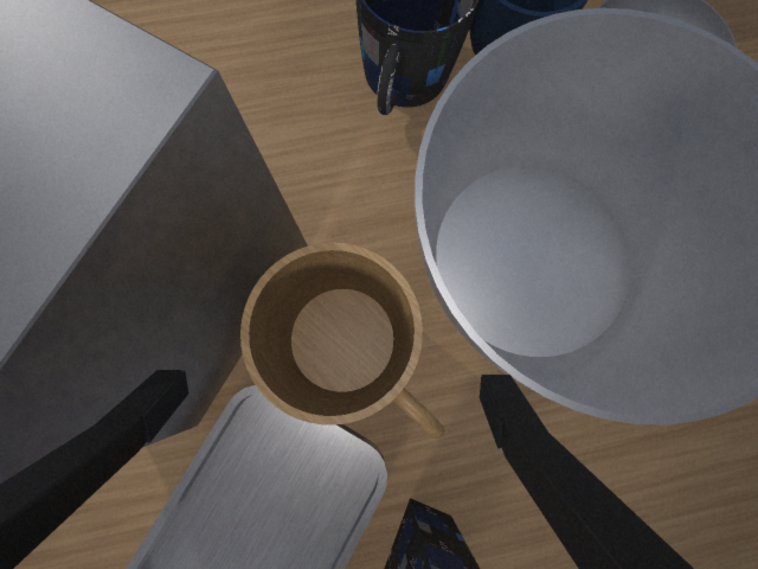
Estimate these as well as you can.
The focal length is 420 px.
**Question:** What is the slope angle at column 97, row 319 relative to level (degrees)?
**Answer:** 90°.

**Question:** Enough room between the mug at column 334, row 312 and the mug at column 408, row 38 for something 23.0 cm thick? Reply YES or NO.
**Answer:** NO.

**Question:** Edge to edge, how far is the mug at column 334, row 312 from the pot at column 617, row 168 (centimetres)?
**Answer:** 1.1 cm.

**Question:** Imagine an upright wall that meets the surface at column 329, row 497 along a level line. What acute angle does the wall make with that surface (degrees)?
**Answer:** 90°.

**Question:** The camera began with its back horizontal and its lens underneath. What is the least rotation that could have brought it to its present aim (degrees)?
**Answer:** 10°.

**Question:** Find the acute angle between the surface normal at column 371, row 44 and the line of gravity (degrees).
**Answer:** 87°.

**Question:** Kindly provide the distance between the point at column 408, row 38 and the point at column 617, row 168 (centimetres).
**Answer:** 19.0 cm.

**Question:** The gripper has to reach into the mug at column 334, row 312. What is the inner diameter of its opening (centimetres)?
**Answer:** 8.9 cm.

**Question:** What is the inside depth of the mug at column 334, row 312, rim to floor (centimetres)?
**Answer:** 10.4 cm.

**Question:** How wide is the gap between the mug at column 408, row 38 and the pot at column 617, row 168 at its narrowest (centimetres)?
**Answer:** 5.0 cm.

